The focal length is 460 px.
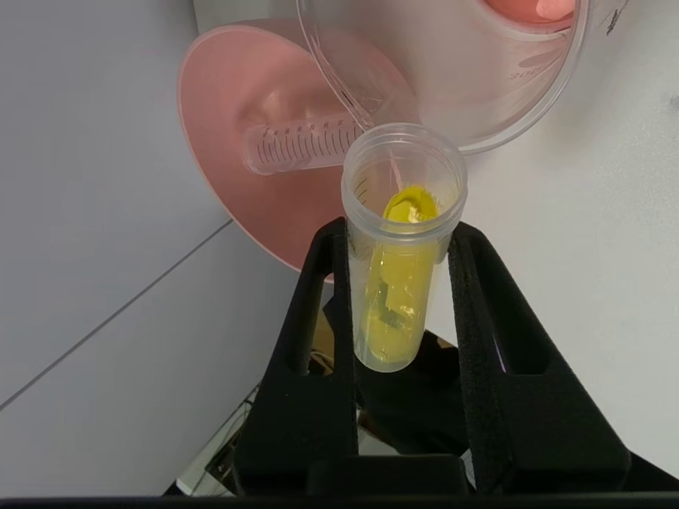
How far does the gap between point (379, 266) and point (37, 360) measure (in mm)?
330

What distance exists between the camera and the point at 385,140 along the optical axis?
11.8 centimetres

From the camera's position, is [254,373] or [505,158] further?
[254,373]

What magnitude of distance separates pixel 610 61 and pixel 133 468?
595 millimetres

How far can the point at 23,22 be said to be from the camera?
0.234 meters

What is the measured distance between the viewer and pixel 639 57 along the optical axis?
0.176 m

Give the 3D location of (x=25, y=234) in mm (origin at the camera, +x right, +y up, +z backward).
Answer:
(-194, 13, -290)

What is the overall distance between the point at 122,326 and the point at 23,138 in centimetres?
19.3

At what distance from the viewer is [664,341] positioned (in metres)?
0.252

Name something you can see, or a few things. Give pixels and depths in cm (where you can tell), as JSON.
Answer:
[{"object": "beaker", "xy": [515, 107]}, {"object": "pink bowl", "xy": [233, 141], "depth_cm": 29.4}]

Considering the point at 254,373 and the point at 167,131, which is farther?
the point at 254,373

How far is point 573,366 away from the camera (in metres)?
0.309

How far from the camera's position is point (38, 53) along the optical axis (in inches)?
9.69

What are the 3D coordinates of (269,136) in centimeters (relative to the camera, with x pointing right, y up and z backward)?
(-4.2, 7.1, -27.5)

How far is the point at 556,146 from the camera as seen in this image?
220mm

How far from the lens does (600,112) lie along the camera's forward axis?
19.8cm

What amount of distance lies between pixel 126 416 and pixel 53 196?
10.80 inches
